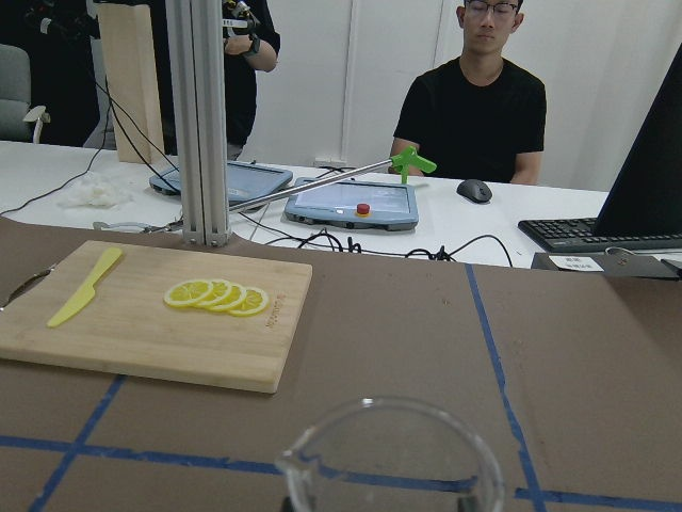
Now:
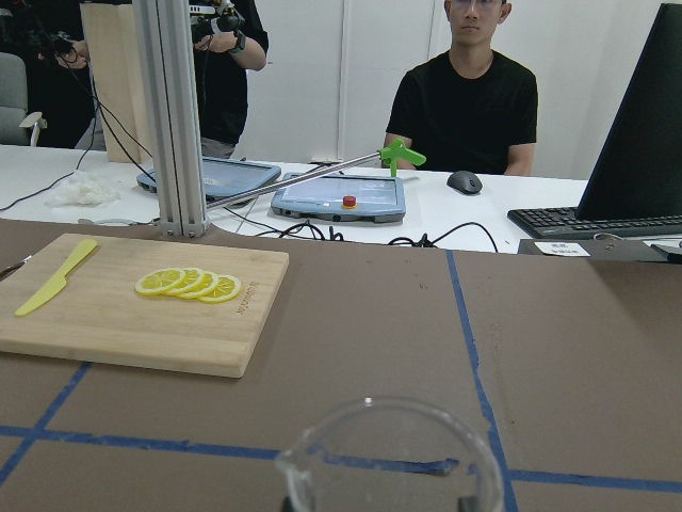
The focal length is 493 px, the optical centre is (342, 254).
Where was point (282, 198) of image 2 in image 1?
[296, 204]
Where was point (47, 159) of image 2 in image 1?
[57, 158]
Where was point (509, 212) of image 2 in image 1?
[520, 223]
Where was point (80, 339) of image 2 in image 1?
[114, 352]
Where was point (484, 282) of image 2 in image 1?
[504, 297]
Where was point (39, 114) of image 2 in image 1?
[43, 108]
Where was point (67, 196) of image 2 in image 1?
[80, 197]
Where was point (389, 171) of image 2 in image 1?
[399, 177]
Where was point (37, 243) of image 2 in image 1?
[62, 250]
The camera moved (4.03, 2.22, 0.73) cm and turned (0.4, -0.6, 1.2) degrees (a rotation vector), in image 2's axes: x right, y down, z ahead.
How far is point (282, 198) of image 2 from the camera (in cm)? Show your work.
Match in image 1: (296, 204)
Lens distortion: small
Without the rotation = (296, 204) rotated by (-0.4, 0.6, -1.2) degrees = (300, 208)
Shift in x = 300 − 282 = 18 px
Pixels from centre = 300 − 342 = -42 px
Depth = (focal length × move right − pixels from centre × move ahead) / shift = (493 × 4.03 − (-42) × 0.73) / 18 = (1986.79 − (-30.66)) / 18 = 2017.45 / 18 = 112.1 cm
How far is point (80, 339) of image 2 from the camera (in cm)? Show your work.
Match in image 1: (114, 352)
Lens distortion: small
Without the rotation = (114, 352) rotated by (-0.4, 0.6, -1.2) degrees = (122, 360)
Shift in x = 122 − 80 = 42 px
Pixels from centre = 122 − 342 = -220 px
Depth = (focal length × move right − pixels from centre × move ahead) / shift = (493 × 4.03 − (-220) × 0.73) / 42 = (1986.79 − (-160.6)) / 42 = 2147.39 / 42 = 51.1 cm
